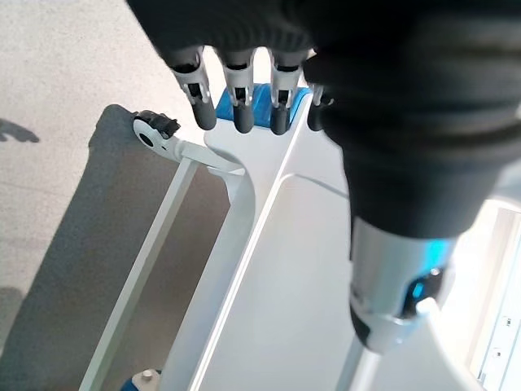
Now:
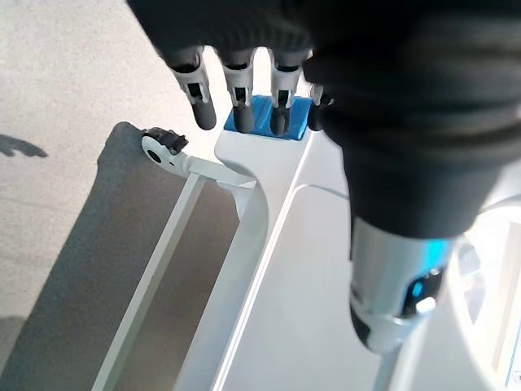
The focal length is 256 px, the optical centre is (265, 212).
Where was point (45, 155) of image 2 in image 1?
[36, 138]
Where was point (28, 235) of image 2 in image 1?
[22, 217]
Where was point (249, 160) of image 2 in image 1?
[238, 149]
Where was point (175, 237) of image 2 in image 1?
[168, 220]
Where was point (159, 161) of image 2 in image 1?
[151, 145]
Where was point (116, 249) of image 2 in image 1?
[111, 231]
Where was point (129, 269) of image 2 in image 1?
[124, 250]
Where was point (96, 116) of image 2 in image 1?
[85, 98]
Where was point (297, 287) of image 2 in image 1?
[280, 269]
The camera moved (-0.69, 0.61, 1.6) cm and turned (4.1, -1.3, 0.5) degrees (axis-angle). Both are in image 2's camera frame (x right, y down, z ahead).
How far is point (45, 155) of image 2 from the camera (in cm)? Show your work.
In image 1: (36, 138)
Lens distortion: small
With the camera's turn undone = (36, 138) rotated by (-4.1, 1.3, -0.5) degrees = (50, 161)
Parallax in y = 161 - 155 = 6 px, too small to triangulate
Depth: about 48.3 cm
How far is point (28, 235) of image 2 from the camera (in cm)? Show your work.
In image 1: (22, 217)
Lens distortion: small
With the camera's turn undone = (22, 217) rotated by (-4.1, 1.3, -0.5) degrees = (32, 237)
Parallax in x = 32 - 28 = 4 px, too small to triangulate
Depth: about 48.9 cm
